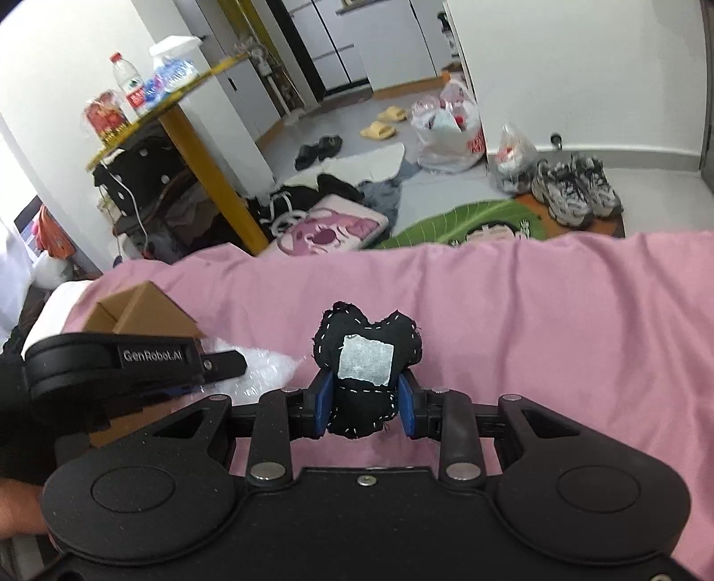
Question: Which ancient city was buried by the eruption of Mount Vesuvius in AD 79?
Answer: Pompeii was buried by the eruption of Mount Vesuvius in AD 79.

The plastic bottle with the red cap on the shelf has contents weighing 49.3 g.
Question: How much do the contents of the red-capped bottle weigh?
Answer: The contents of the red-capped bottle weigh 49.3 g.

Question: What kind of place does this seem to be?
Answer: A lived-in room in a home

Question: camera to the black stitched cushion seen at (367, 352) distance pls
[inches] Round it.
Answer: 5

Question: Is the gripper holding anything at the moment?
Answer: Yes, it is holding a small black fabric item between its two jaws.

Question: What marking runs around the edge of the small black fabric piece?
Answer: White dashed stitching

